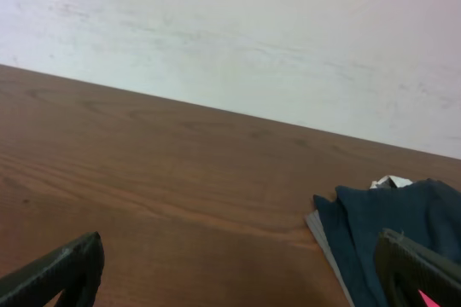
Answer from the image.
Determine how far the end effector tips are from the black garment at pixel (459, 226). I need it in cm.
33.9 cm

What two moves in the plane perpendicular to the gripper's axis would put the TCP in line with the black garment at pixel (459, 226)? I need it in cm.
right by 25.3 cm, down by 13.6 cm

